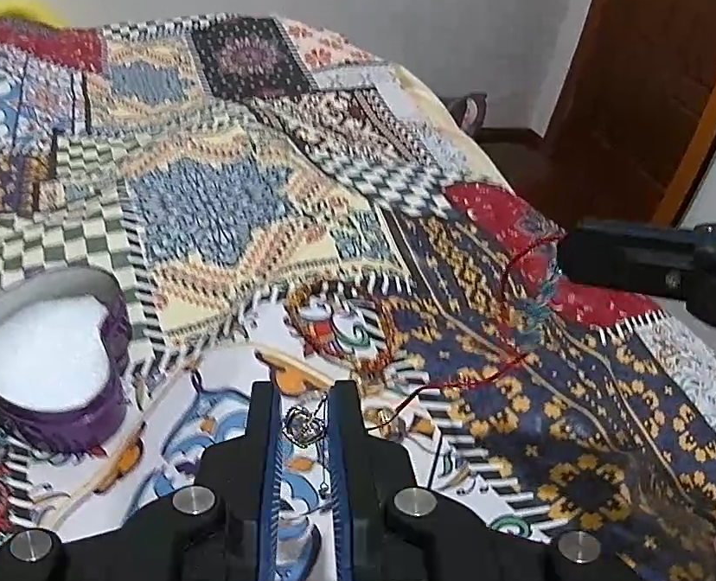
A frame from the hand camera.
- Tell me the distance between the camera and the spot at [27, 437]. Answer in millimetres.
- ~213 mm
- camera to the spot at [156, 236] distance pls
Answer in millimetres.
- ~332 mm
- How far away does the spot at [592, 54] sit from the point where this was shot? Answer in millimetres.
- ~1828 mm
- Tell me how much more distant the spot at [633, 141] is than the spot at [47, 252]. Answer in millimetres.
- ~1426 mm
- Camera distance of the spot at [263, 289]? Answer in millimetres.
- ~291 mm
